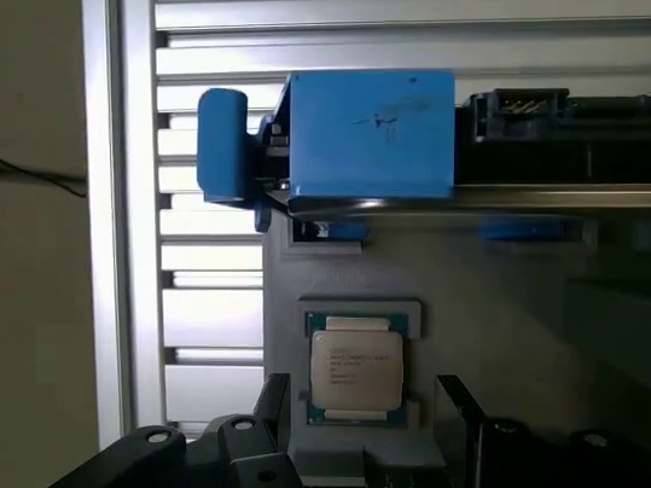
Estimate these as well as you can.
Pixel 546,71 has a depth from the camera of 0.222 meters.
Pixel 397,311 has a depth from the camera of 0.214 meters.
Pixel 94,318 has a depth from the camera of 0.235 meters.
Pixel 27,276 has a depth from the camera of 1.084 meters.
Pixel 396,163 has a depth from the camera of 0.071 meters.
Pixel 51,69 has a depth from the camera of 1.053 meters.
